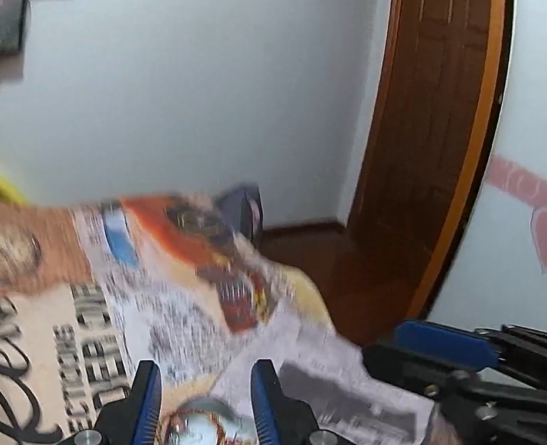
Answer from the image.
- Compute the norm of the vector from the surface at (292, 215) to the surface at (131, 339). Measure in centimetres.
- 184.6 centimeters
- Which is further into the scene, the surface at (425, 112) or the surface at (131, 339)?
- the surface at (425, 112)
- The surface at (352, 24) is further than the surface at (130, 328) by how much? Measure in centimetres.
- 148.7 centimeters
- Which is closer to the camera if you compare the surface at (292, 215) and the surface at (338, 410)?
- the surface at (338, 410)
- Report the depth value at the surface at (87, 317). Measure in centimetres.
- 36.8 centimeters
